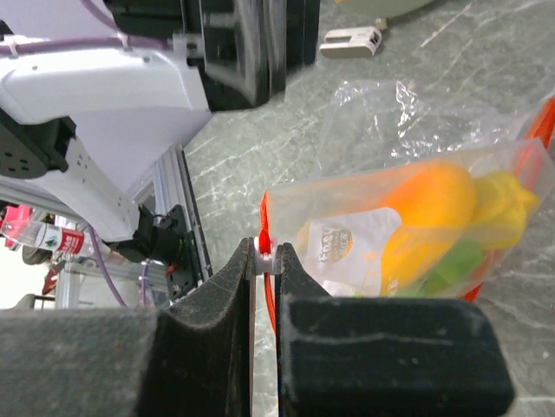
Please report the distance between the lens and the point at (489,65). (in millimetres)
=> ~416 mm
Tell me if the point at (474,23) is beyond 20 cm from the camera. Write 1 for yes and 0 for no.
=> 1
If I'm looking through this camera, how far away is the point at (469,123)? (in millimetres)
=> ~407 mm
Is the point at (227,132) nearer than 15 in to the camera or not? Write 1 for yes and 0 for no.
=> 0
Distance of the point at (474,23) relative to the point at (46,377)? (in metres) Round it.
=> ~0.56 m
